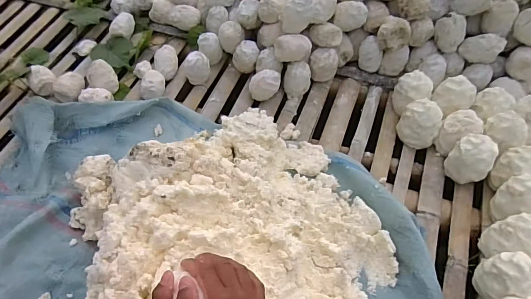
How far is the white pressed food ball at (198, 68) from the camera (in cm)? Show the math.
Opposite edges: (196, 50), (196, 86)
Actual size ≈ 9.1 cm
Apparent size = 86 - 50 = 36 px
Focal length ≈ 360 px
Depth = focal length · actual size / apparent size = 360 · 9.1 / 36 = 91.0 cm
